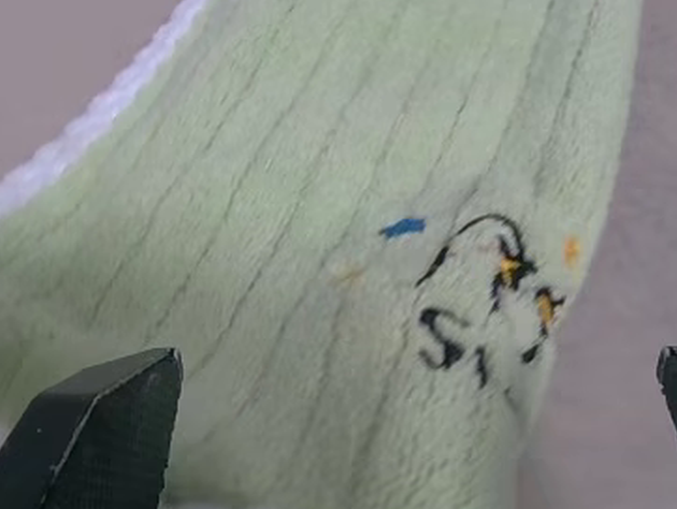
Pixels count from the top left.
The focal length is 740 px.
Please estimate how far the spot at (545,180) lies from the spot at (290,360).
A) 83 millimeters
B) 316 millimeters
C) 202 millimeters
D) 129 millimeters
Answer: A)
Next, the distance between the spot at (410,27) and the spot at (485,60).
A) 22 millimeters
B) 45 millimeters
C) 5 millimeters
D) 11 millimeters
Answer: A)
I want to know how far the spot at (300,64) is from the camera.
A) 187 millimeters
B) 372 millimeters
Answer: A)
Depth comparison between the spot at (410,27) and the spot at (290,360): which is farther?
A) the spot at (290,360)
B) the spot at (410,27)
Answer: B)
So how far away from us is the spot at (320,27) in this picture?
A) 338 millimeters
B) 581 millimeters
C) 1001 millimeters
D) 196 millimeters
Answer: D)
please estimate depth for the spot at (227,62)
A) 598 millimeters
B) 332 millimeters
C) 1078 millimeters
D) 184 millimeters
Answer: D)
